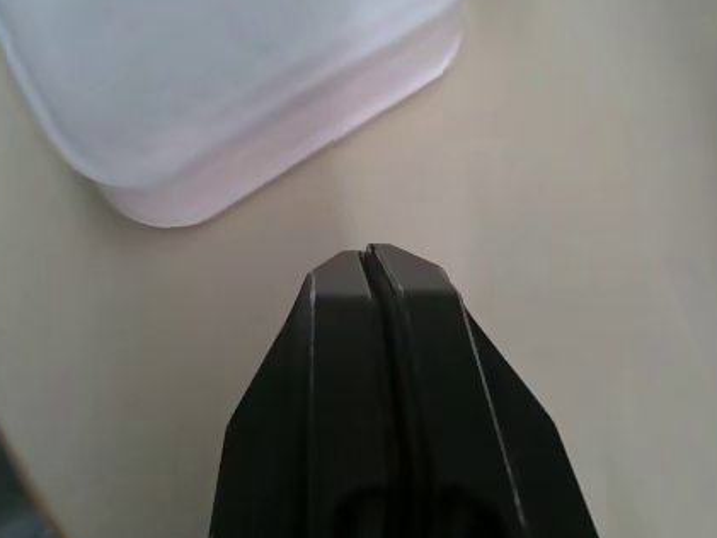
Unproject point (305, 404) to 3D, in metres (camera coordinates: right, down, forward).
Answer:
(-0.005, 0.013, 0.063)

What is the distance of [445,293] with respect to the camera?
7.4 centimetres

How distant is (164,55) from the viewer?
0.387ft

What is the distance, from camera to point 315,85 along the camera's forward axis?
0.119 m

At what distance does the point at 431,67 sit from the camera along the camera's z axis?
0.141m

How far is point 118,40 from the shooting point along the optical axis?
4.70 inches

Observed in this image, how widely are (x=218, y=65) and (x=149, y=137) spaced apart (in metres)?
0.018

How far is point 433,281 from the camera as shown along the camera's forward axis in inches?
3.02

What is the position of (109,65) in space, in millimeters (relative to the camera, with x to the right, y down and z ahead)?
(-45, -37, 118)

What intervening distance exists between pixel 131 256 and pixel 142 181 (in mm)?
23

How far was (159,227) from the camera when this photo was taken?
0.131 meters

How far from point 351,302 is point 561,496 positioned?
28mm

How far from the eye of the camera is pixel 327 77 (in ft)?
0.391

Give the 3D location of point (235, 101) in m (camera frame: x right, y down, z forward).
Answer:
(-0.021, -0.029, 0.115)

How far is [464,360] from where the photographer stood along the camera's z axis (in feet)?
0.219
